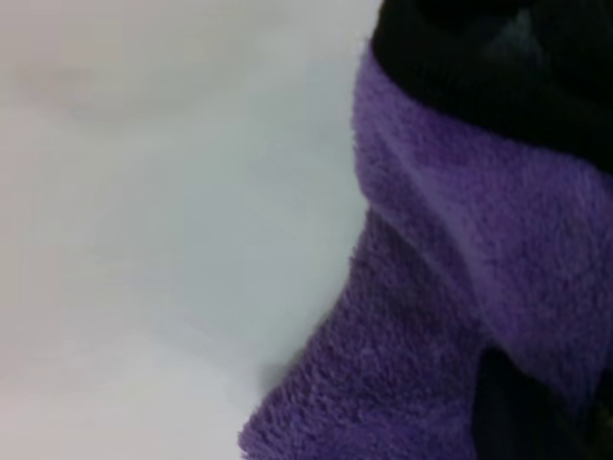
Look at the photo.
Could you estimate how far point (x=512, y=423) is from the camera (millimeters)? It's about 96mm away.
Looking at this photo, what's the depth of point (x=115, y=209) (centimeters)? Depth: 14.4cm.
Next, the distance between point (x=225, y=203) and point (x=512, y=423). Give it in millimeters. I get 75mm.
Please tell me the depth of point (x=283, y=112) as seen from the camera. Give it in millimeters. 128mm from the camera.
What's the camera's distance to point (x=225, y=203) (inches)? 5.3in from the camera.
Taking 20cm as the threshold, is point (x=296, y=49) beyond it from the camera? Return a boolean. false
